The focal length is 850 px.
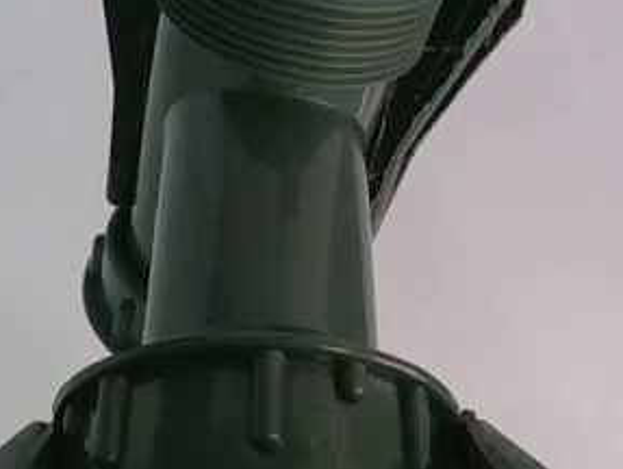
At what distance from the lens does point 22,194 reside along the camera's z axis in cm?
72.3

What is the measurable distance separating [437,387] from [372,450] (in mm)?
19

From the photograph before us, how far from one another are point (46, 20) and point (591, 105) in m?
0.476

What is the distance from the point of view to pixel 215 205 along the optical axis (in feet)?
0.465

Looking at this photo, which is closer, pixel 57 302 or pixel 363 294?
pixel 363 294

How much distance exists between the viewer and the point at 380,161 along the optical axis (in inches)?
7.75

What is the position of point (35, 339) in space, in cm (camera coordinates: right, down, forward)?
(-23.5, 8.8, 70.5)

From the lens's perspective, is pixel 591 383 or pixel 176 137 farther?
pixel 591 383

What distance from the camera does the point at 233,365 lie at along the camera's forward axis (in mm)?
116

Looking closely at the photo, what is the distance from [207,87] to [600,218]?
643 mm

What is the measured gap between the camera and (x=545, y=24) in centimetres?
77.3

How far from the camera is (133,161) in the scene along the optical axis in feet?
0.701

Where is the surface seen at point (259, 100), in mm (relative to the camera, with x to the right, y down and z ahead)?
(-10, -23, 153)

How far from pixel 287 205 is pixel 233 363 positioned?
0.034m

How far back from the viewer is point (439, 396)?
0.424 ft

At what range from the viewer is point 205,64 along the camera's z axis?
157 millimetres

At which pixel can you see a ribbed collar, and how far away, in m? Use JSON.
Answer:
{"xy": [255, 428], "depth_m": 0.109}

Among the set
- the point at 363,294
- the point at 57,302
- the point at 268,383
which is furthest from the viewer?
the point at 57,302
